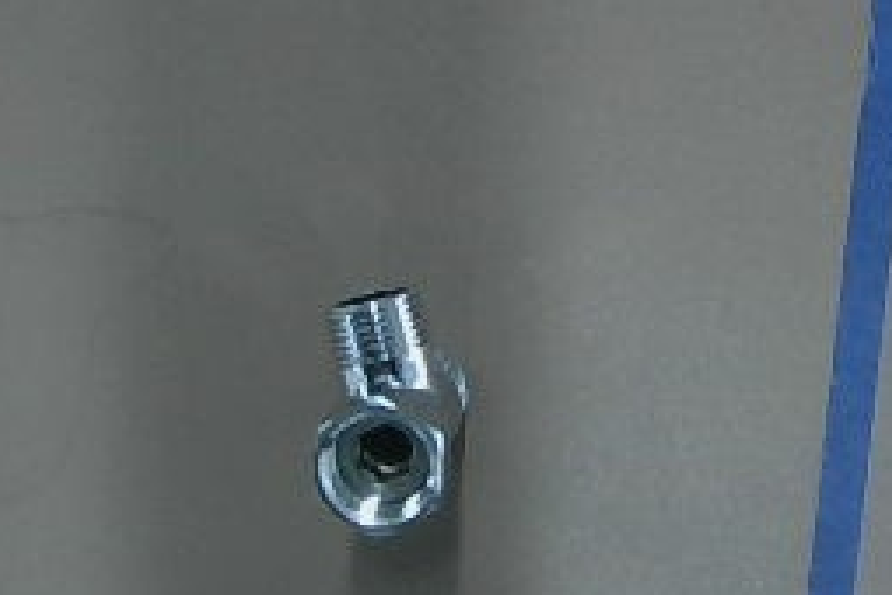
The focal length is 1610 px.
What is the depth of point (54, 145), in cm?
36.1
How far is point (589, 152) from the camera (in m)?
0.352
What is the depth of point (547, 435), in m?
0.356
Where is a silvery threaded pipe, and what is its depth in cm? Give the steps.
Pixel: (390, 453)
Edge pixels: (380, 535), (406, 288)
Apparent size = sqrt((406 - 380)^2 + (535 - 288)^2) = 248 px
True size ≈ 4.8 cm
Distance from the camera = focal length * true size / apparent size = 1610 * 4.8 / 248 = 31.2 cm
